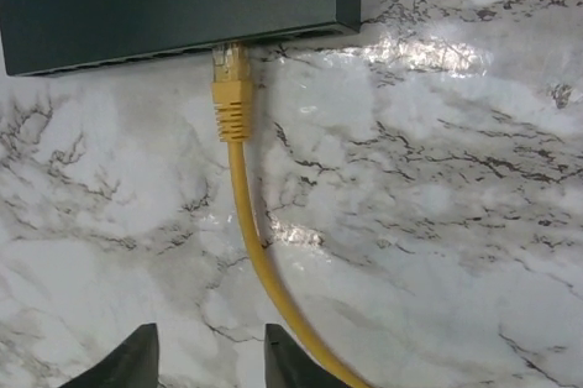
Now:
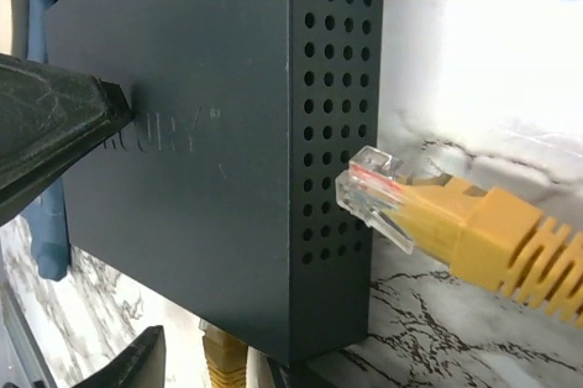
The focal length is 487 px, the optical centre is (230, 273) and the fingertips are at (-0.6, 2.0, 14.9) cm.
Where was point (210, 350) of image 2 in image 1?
[221, 88]
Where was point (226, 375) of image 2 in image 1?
[242, 104]
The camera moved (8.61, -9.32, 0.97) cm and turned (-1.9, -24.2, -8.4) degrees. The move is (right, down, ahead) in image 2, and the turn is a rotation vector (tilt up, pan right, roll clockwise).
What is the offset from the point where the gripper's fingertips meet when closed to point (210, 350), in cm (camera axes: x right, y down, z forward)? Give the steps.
Same point in image 1: (221, 88)
Lens distortion: small
Without the rotation = (221, 88) rotated by (1.9, 24.2, 8.4) degrees = (472, 66)
Shift in y = 66 - 350 = -284 px
Pixels from centre = 66 - 273 = -207 px
Depth = (focal length · move down - pixels from centre · move ahead) / shift = (487 · (-9.32) - (-207) · 0.97) / (-284) = (-4538.84 - (-200.79)) / (-284) = -4338.05 / (-284) = 15.3 cm
Right of the camera = (x - centre x) · depth / focal length = (210 - 230) · 15.3 / 487 = -0.6 cm
Down from the camera = (y - centre y) · depth / focal length = (350 - 273) · 15.3 / 487 = 2.4 cm
Offset = (right, down, depth) - fingertips = (-0.6, 2.4, 15.3) - (-0.6, 2.0, 14.9) = (0.0, 0.4, 0.4) cm
Between the fingers? yes
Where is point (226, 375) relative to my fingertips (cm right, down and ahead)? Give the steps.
Same point in image 1: (242, 104)
Lens distortion: small
Without the rotation = (242, 104) rotated by (1.9, 24.2, 8.4) degrees = (495, 84)
Shift in y = 84 - 375 = -291 px
Pixels from centre = 84 - 273 = -189 px
Depth = (focal length · move down - pixels from centre · move ahead) / shift = (487 · (-9.32) - (-189) · 0.97) / (-291) = (-4538.84 - (-183.33)) / (-291) = -4355.51 / (-291) = 15.0 cm
Right of the camera = (x - centre x) · depth / focal length = (226 - 230) · 15.0 / 487 = -0.1 cm
Down from the camera = (y - centre y) · depth / focal length = (375 - 273) · 15.0 / 487 = 3.1 cm
Offset = (right, down, depth) - fingertips = (-0.1, 3.1, 15.0) - (-0.6, 2.0, 14.9) = (0.5, 1.1, 0.1) cm
Between the fingers? yes
